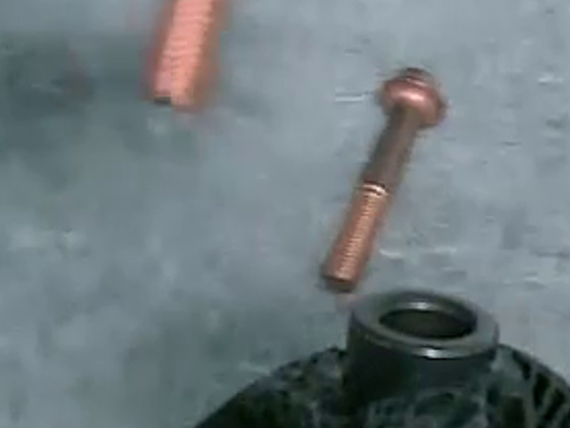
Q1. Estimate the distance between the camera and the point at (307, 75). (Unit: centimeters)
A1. Approx. 30.4 cm

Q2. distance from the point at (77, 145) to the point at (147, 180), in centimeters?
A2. Approx. 2.7 cm

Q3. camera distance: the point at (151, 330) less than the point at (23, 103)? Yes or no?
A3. Yes

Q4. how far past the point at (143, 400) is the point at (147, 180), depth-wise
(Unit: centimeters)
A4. Approx. 4.9 cm

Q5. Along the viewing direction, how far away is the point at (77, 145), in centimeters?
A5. Approx. 29.0 cm

